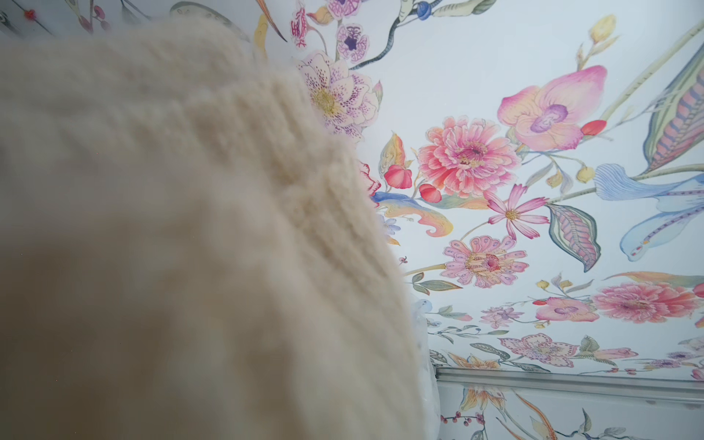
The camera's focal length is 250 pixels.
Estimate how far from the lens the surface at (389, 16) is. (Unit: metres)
0.230 metres.
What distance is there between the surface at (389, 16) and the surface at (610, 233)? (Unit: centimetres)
39.2 centimetres.
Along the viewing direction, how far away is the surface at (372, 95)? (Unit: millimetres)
283 millimetres.
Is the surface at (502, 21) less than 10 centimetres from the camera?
No.
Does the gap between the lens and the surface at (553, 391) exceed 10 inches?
Yes.
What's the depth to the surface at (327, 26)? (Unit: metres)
0.246 metres.
